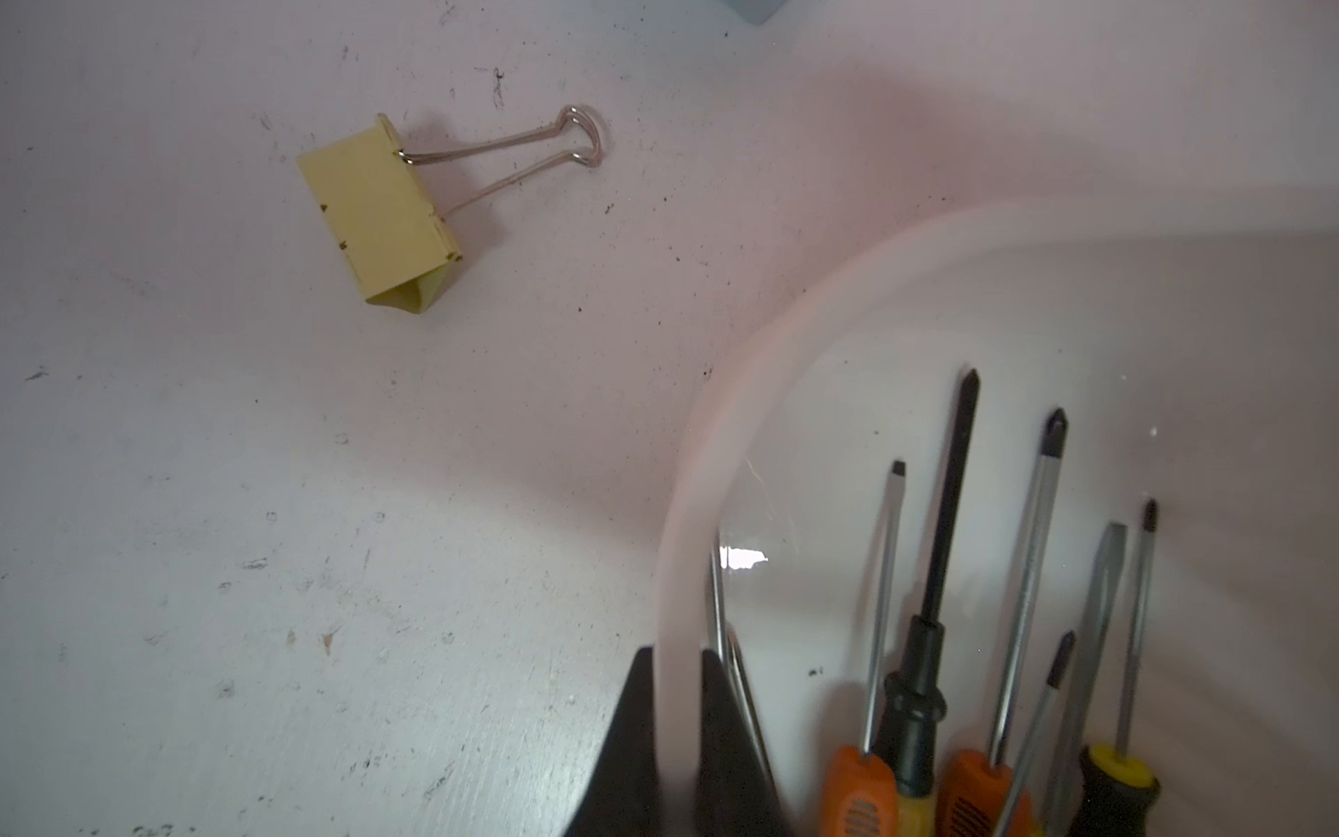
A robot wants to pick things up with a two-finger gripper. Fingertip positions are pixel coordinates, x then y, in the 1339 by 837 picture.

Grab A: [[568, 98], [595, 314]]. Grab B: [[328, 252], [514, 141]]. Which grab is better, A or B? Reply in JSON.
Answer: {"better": "B", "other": "misses"}

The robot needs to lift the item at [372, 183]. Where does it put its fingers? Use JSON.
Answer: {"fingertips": [[423, 116], [451, 337]]}

